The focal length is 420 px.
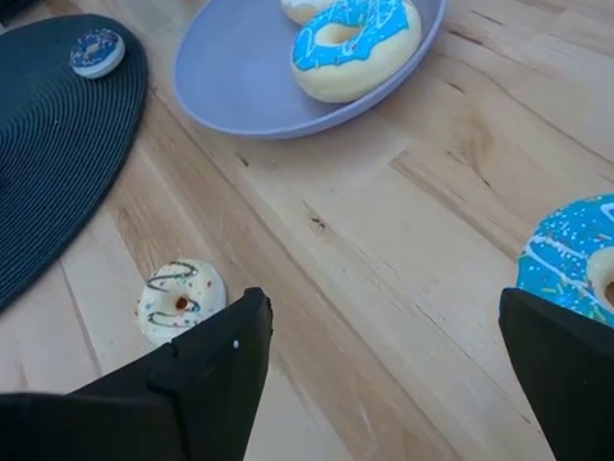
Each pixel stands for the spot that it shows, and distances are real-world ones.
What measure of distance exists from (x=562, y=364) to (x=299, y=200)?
0.600 feet

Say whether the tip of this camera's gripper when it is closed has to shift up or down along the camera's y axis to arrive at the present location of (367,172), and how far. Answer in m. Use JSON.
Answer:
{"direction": "up", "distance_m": 0.053}

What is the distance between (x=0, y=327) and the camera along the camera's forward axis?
0.28 m

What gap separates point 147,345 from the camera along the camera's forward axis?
23.6cm

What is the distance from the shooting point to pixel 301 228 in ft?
0.77

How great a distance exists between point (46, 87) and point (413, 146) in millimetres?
361

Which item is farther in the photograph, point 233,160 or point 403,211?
point 233,160

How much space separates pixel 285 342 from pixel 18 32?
0.50 metres

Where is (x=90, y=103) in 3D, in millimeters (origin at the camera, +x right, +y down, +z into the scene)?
(-182, -108, 371)

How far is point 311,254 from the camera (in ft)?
0.74

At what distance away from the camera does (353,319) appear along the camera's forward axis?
0.654 ft

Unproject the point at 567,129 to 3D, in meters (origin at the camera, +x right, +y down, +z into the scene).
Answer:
(0.136, -0.053, 0.205)

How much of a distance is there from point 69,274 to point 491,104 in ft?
0.93

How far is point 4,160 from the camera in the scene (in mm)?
375

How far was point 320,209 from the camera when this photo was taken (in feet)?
0.78

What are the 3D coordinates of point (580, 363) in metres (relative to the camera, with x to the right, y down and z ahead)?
(0.050, 0.024, 0.071)

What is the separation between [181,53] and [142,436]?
31.1 centimetres

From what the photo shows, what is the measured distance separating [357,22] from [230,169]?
0.12 m

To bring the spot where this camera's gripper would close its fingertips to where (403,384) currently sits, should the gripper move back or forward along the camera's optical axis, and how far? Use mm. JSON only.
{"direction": "forward", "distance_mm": 70}

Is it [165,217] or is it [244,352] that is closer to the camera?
[244,352]

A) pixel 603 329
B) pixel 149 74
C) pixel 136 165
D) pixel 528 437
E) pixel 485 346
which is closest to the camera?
pixel 603 329

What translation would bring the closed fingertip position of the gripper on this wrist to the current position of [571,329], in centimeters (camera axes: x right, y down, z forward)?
(2.9, -0.1, -3.3)

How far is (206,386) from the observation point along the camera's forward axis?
0.229 ft

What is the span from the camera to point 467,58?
9.89 inches

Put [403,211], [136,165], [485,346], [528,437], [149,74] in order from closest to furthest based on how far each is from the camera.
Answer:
[528,437]
[485,346]
[403,211]
[136,165]
[149,74]

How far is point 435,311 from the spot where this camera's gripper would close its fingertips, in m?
0.09

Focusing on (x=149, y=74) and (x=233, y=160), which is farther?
(x=149, y=74)
